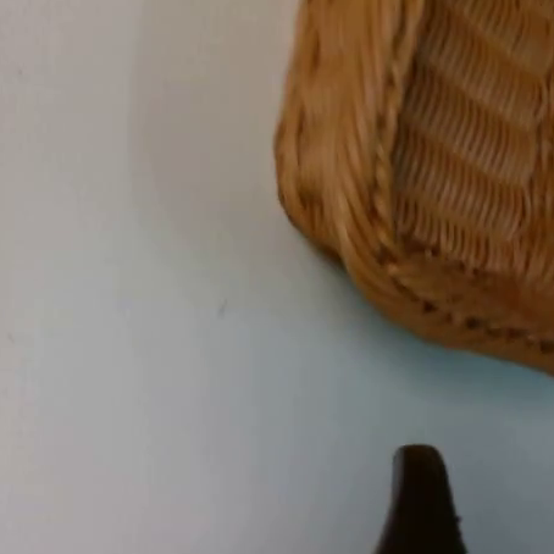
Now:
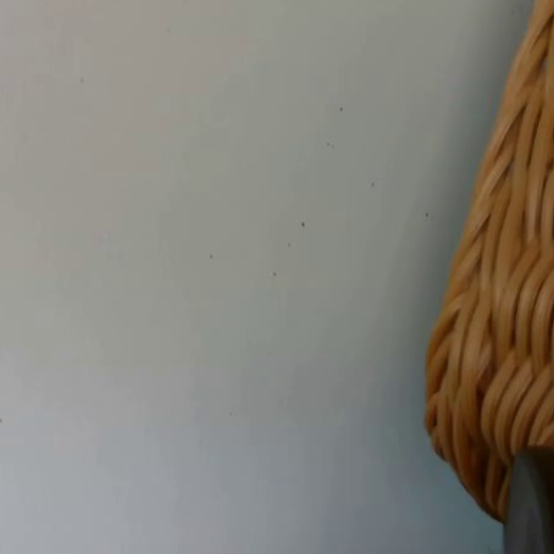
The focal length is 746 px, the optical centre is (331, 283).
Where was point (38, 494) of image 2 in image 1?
[71, 159]
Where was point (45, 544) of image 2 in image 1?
[86, 207]
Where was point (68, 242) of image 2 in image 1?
out of view
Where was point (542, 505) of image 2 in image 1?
on the gripper
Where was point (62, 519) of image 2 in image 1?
[97, 185]
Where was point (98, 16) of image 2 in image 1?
out of view
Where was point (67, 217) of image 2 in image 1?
out of view
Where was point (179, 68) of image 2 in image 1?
out of view
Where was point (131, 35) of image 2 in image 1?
out of view
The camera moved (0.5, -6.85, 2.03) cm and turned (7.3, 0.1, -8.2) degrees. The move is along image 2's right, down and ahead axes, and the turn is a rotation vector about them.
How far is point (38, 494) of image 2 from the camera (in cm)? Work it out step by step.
In image 1: (71, 159)
Lens distortion: small
With the camera's turn undone = (71, 159) rotated by (-7.3, -0.1, 8.2) degrees = (87, 220)
Disparity in y = 220 − 494 = -274 px
Pixels from centre = 220 − 283 = -63 px
Depth = (focal length × move down − pixels from centre × move ahead) ÷ disparity = (746 × (-6.85) − (-63) × 2.03) ÷ (-274) = (-5110.1 − (-127.89)) ÷ (-274) = -4982.21 ÷ (-274) = 18.2 cm
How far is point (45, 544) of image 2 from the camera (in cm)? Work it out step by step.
In image 1: (86, 207)
Lens distortion: small
With the camera's turn undone = (86, 207) rotated by (-7.3, -0.1, 8.2) degrees = (93, 268)
Disparity in y = 268 − 544 = -276 px
Pixels from centre = 268 − 283 = -15 px
Depth = (focal length × move down − pixels from centre × move ahead) ÷ disparity = (746 × (-6.85) − (-15) × 2.03) ÷ (-276) = (-5110.1 − (-30.45)) ÷ (-276) = -5079.65 ÷ (-276) = 18.4 cm
